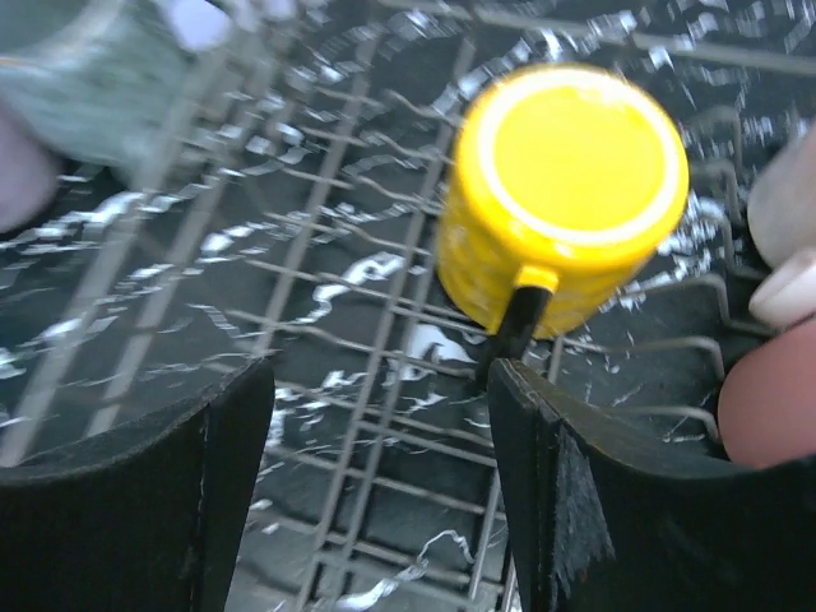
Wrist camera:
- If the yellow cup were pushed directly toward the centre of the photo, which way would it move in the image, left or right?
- left
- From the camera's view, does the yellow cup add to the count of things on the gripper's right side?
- yes
